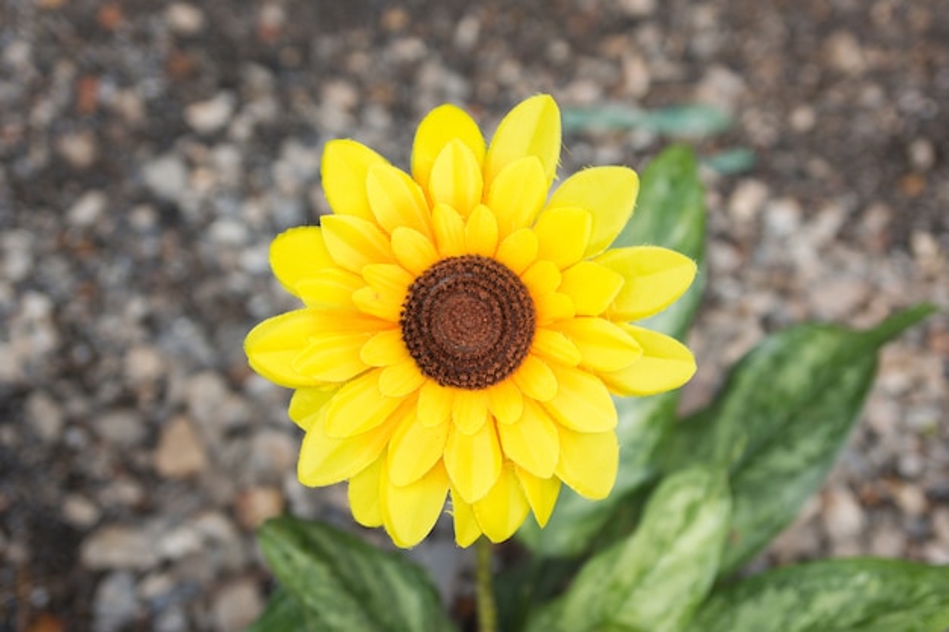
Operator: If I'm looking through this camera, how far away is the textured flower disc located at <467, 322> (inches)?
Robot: 12.8 in
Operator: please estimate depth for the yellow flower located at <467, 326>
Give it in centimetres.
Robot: 32.5 cm
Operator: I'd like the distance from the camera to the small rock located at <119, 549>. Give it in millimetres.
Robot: 472 mm
